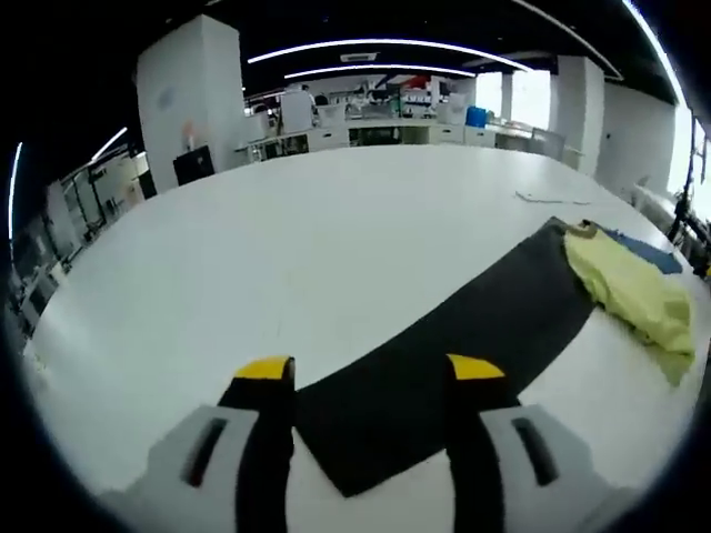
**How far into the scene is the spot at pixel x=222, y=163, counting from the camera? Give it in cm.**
191

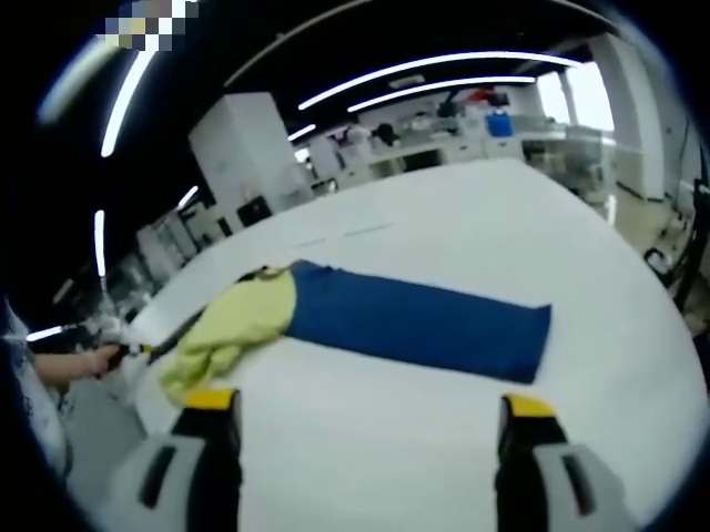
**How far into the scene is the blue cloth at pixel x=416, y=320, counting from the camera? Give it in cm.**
24

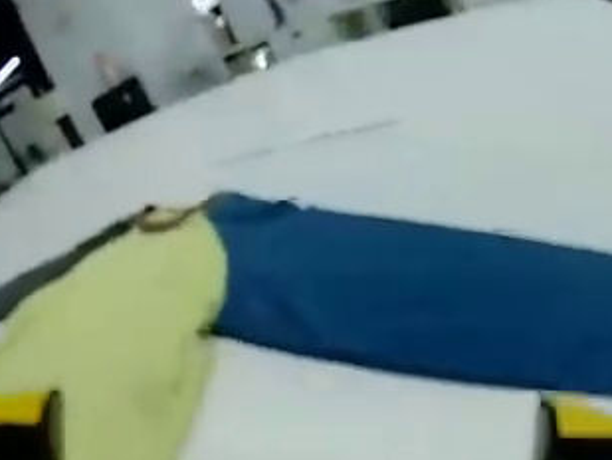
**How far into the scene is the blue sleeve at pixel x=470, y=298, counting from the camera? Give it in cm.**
22

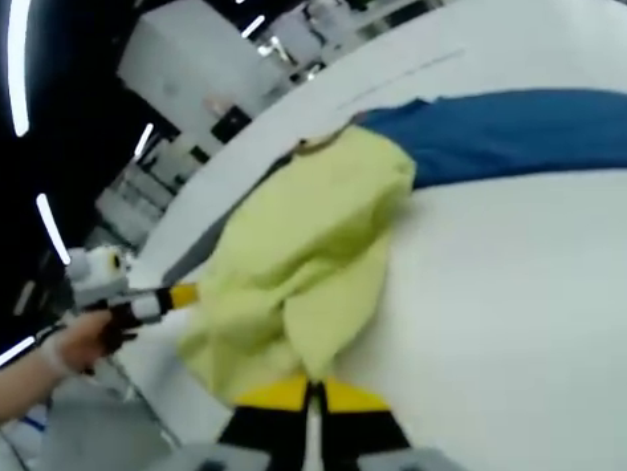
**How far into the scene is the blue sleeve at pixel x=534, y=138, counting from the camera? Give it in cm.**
15

